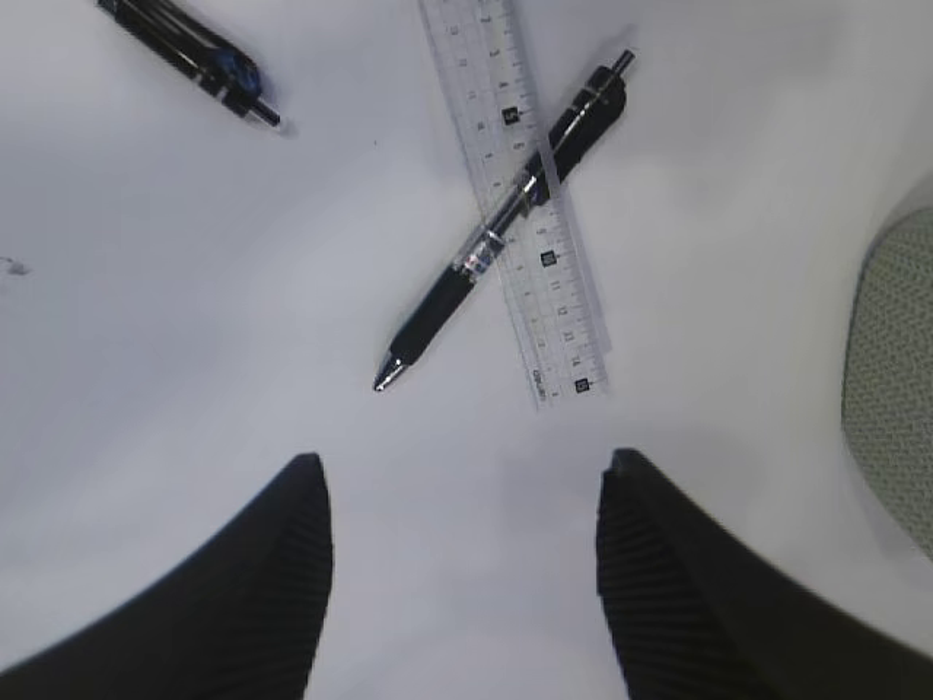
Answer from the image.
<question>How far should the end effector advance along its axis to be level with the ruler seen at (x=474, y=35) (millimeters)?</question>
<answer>152 millimeters</answer>
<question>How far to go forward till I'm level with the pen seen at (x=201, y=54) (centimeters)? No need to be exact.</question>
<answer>13 centimeters</answer>
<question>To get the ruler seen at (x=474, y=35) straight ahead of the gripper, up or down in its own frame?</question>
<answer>up</answer>
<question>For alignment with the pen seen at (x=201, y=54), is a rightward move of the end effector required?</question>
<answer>no</answer>
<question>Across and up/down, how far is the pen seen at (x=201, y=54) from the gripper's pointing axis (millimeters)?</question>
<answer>left by 74 millimeters / up by 57 millimeters</answer>
